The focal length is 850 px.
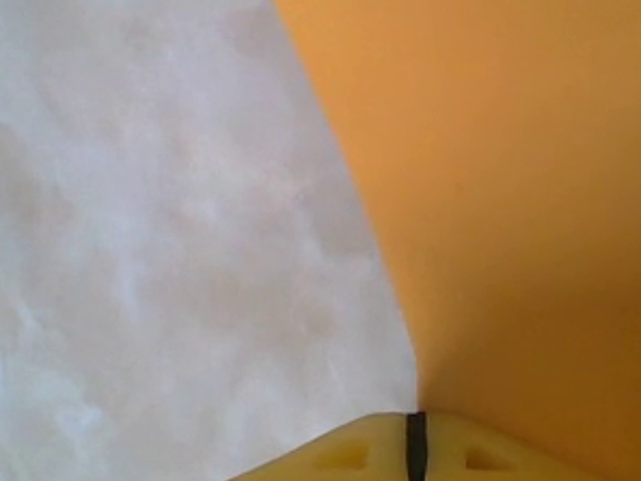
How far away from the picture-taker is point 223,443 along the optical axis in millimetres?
125

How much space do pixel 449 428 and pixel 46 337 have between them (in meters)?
0.089

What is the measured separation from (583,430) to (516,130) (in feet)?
0.096

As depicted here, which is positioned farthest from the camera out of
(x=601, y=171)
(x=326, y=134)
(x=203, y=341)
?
(x=203, y=341)

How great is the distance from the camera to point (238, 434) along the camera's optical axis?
122 mm

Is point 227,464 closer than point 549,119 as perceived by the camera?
No

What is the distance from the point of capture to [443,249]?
0.286 ft

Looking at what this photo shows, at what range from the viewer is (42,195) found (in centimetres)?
14.3

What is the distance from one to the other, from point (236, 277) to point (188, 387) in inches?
0.89

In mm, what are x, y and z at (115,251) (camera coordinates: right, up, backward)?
(-30, -1, -132)

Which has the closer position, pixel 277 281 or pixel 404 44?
pixel 404 44

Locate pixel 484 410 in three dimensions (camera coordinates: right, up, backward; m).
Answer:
(0.017, -0.018, -0.089)

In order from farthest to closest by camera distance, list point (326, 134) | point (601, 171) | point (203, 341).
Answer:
point (203, 341) > point (326, 134) > point (601, 171)

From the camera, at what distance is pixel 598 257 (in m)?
0.075

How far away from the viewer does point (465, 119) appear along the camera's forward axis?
3.18 inches

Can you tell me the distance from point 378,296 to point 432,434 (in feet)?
0.059

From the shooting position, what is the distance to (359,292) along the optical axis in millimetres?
99

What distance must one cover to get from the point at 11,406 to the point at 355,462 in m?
0.105

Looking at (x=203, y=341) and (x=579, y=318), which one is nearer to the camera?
(x=579, y=318)

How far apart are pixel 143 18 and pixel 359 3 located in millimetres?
39

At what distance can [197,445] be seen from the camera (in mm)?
130

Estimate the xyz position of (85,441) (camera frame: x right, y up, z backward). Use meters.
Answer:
(-0.039, -0.033, -0.153)

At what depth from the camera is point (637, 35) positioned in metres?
0.066
